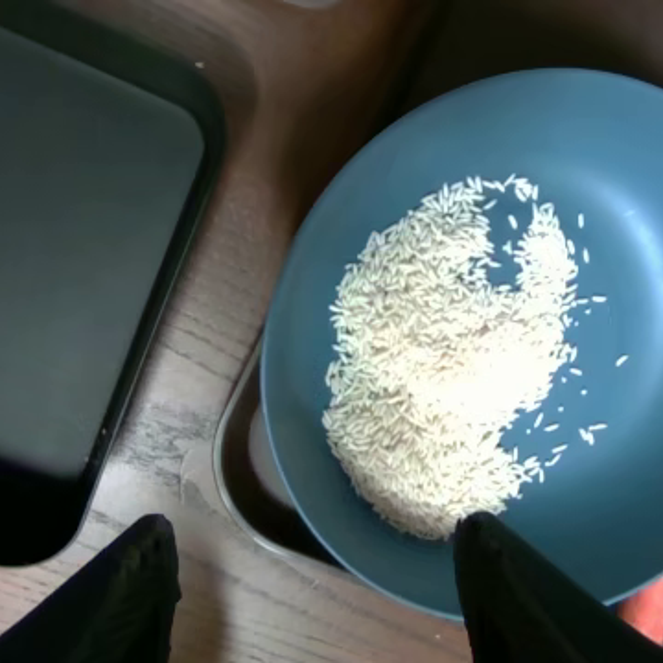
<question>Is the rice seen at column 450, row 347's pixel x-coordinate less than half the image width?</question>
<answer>no</answer>
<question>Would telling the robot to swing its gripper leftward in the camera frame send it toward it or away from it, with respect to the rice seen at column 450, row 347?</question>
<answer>away from it</answer>
